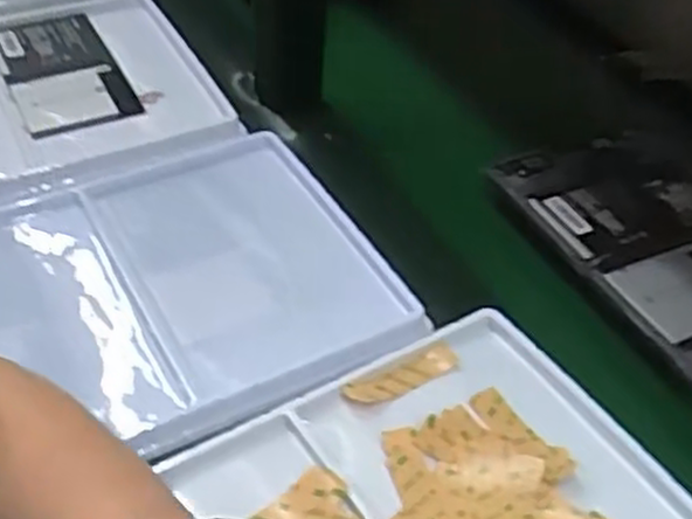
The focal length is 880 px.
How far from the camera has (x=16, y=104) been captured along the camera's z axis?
754 millimetres

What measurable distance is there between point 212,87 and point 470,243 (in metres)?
0.268

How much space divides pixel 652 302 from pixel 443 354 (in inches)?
6.50

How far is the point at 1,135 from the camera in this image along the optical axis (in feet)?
2.358

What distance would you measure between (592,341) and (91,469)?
1.274 ft

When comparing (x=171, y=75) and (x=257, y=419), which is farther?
(x=171, y=75)

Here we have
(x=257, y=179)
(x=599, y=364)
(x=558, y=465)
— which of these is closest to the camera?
(x=558, y=465)

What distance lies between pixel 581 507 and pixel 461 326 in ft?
0.481

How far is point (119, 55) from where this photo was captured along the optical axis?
818mm

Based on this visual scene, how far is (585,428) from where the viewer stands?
1.693 ft

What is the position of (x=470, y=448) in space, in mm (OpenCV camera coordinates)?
(72, 110, 502)

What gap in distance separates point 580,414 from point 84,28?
23.10 inches

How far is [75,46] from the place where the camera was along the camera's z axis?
829 mm

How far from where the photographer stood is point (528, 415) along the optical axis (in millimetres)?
533

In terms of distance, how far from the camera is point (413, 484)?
49.9 centimetres

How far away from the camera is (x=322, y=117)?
783mm

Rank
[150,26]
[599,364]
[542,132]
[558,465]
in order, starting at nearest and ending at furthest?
1. [558,465]
2. [599,364]
3. [542,132]
4. [150,26]

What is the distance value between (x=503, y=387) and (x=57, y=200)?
35.9 centimetres

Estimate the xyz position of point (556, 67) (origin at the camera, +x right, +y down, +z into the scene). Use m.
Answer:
(0.247, -0.222, 1.045)

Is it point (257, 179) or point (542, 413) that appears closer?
point (542, 413)

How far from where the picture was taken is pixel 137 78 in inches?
30.83

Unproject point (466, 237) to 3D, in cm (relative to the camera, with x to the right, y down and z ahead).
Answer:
(9.3, -1.5, 67.8)

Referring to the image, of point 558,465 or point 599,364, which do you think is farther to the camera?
point 599,364
